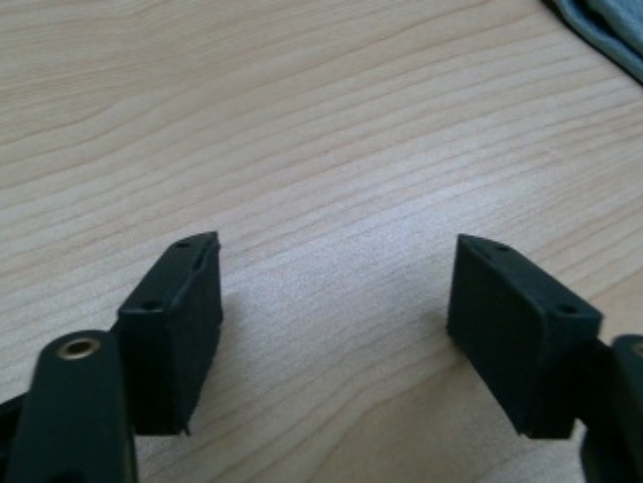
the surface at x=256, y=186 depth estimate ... 12.8cm
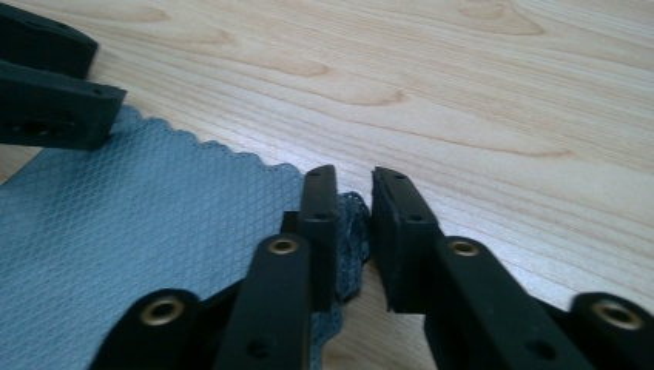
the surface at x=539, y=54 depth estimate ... 14.4cm
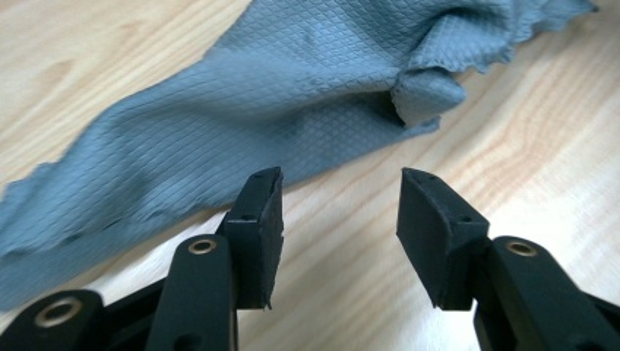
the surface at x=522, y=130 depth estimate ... 13.7cm
